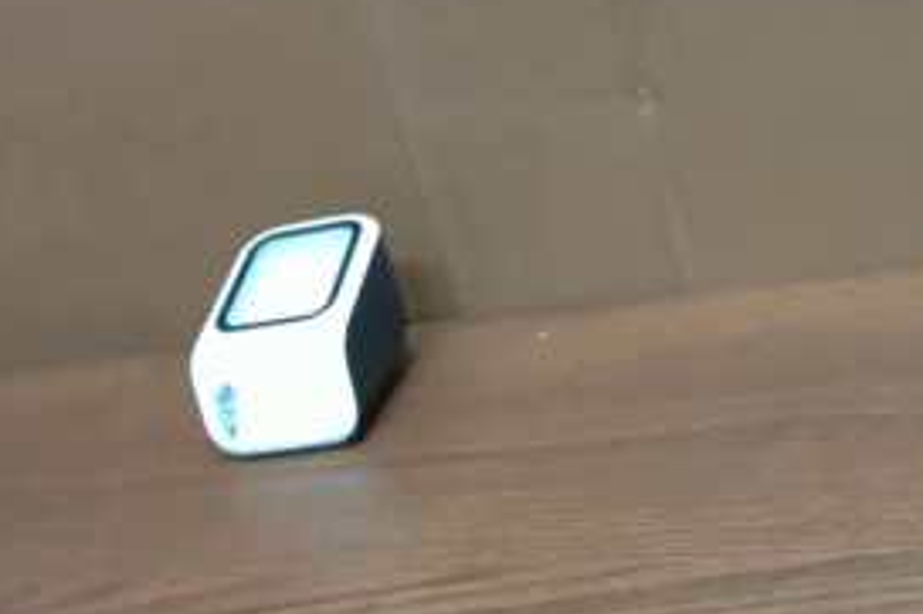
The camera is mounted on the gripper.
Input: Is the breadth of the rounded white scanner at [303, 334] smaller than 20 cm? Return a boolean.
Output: True
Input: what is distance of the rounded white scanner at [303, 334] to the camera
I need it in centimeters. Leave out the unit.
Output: 56.5
